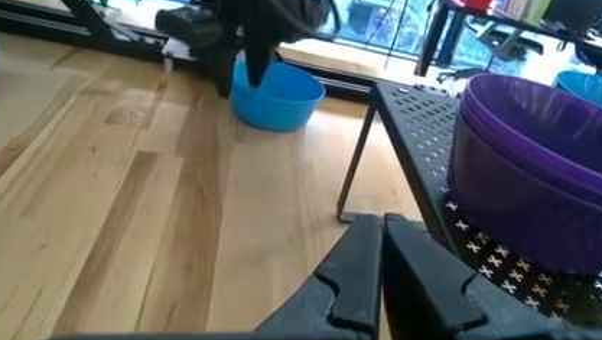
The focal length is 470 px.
Camera distance of the surface at (119, 175)?
Answer: 429 mm
Camera distance of the surface at (262, 126)?
Answer: 558 mm
what is distance between the surface at (565, 224) and the surface at (254, 177)
Answer: 323 mm
What is the depth value of the surface at (266, 64)?
Answer: 513 mm
Estimate the camera's range to the surface at (254, 177).
Answer: 474 mm
How far are the surface at (119, 175) and the surface at (199, 313) from each other?
Answer: 166 mm
Is it the case that the surface at (199, 313) lies farther from the camera than the surface at (565, 224)? Reply YES or NO.
Answer: YES
